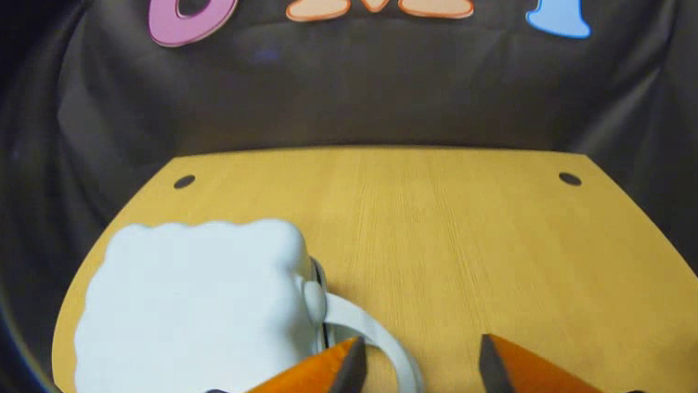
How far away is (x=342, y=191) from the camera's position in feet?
1.65

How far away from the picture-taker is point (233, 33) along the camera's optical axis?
48.1 centimetres

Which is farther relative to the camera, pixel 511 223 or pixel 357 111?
pixel 357 111

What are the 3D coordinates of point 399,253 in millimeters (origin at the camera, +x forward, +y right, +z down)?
(373, 64, 83)

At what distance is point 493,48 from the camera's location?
1.550 ft

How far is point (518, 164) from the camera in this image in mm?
545

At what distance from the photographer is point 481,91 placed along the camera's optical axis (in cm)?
53.6

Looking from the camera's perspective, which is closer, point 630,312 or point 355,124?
point 630,312

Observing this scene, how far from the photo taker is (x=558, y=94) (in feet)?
1.62

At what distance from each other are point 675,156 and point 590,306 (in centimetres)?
56.5

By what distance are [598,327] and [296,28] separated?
2.346 feet

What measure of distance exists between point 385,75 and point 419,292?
44.9 centimetres

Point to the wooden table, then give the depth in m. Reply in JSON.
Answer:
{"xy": [482, 253], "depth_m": 0.355}

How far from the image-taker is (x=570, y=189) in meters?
0.46

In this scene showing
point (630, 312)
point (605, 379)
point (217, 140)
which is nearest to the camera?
point (605, 379)

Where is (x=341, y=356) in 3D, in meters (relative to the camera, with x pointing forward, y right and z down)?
(0.107, -0.007, 0.074)

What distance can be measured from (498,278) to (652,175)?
574 millimetres

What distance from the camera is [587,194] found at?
1.443 feet
